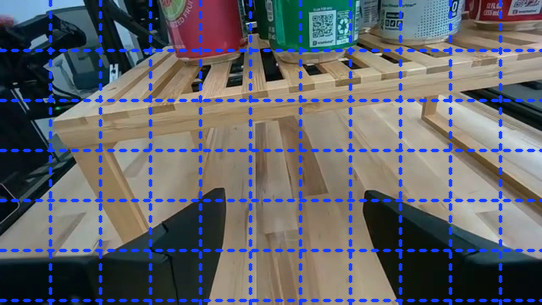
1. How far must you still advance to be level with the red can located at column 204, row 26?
approx. 13.6 cm
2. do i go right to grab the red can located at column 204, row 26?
no
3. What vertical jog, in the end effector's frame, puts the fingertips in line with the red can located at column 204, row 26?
up by 7.3 cm
